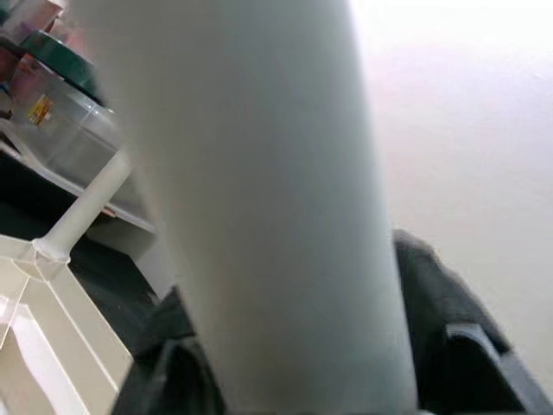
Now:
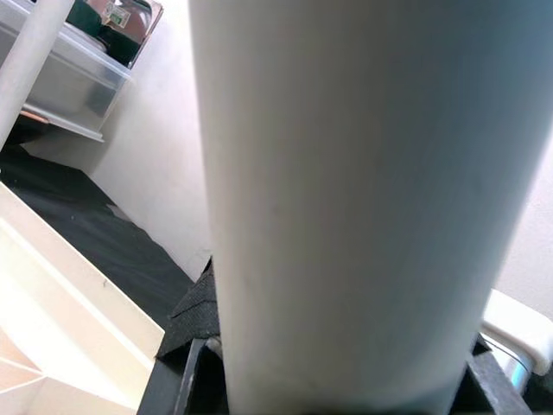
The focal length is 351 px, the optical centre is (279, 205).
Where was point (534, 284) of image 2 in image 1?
out of view
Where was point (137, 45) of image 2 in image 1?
hidden
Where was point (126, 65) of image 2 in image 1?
hidden
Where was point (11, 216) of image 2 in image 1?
[75, 306]
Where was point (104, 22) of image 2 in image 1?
hidden
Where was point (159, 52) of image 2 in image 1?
hidden
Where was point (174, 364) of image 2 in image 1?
on the gripper
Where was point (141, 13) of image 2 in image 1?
hidden
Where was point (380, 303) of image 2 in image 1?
out of view
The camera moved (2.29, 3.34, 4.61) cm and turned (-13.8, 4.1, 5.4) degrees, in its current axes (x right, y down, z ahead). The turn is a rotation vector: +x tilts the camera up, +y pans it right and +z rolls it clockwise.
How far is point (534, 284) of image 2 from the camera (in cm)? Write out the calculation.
Same point in image 1: out of view, so can't triangulate
Depth ≈ 46.3 cm
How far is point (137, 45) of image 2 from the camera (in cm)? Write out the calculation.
Same point in image 1: hidden, so can't triangulate
Depth ≈ 70.0 cm
